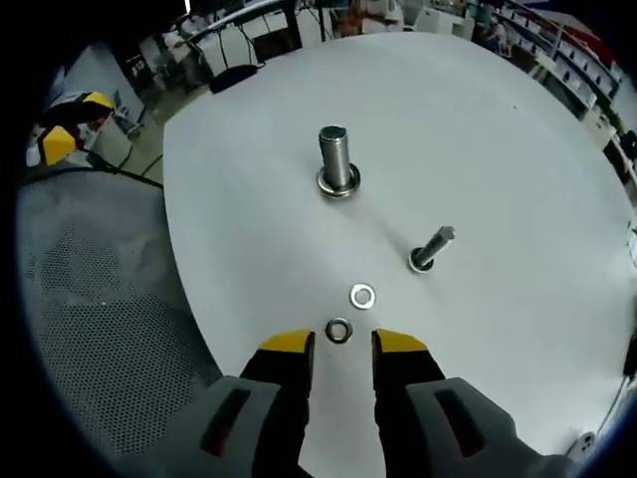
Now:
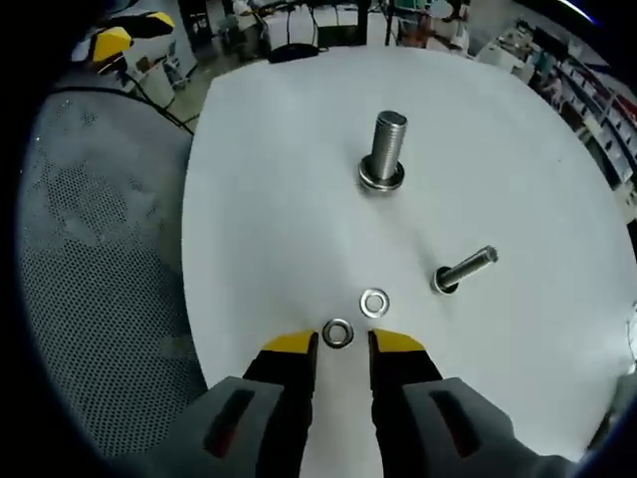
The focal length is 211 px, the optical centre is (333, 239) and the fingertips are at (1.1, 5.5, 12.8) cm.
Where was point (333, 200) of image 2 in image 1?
[303, 216]
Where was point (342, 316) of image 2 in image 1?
[339, 314]
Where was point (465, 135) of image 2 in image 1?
[413, 113]
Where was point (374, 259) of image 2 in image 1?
[352, 258]
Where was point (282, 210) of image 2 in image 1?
[260, 237]
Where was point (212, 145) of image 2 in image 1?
[182, 194]
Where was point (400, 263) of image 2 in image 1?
[376, 255]
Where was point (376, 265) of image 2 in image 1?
[356, 262]
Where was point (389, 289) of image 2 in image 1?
[372, 280]
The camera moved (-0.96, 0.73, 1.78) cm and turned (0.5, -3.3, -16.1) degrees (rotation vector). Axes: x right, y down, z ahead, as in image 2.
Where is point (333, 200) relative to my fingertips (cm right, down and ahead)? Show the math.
Same point in image 1: (303, 216)
Lens distortion: small
With the camera's turn undone = (303, 216) rotated by (-0.5, 3.3, 16.1) degrees = (322, 212)
Disparity in y = 212 - 200 = 12 px
Pixels from centre = 212 - 239 = -27 px
Depth = (focal length · move down - pixels from centre · move ahead) / disparity = (211 · 0.73 - (-27) · 1.78) / 12 = (154.03 - (-48.06)) / 12 = 202.09 / 12 = 16.8 cm
Right of the camera = (x - centre x) · depth / focal length = (333 - 333) · 16.8 / 211 = 0.0 cm
Down from the camera = (y - centre y) · depth / focal length = (200 - 239) · 16.8 / 211 = -3.1 cm
From the fingertips = (right, down, depth) - fingertips = (0.0, -3.1, 16.8) - (1.1, 5.5, 12.8) = (-1.1, -8.6, 4.0) cm
Between the fingers? no
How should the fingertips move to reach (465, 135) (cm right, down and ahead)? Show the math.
Same point in image 1: (413, 113)
Lens distortion: too large to triangulate
Estimated depth ≈ 20.3 cm
Right of the camera ≈ 16.6 cm
Down from the camera ≈ -13.0 cm
From the fingertips = (right, down, depth) - fingertips = (16.6, -13.0, 20.3) - (1.1, 5.5, 12.8) = (15.5, -18.5, 7.5) cm
Between the fingers? no
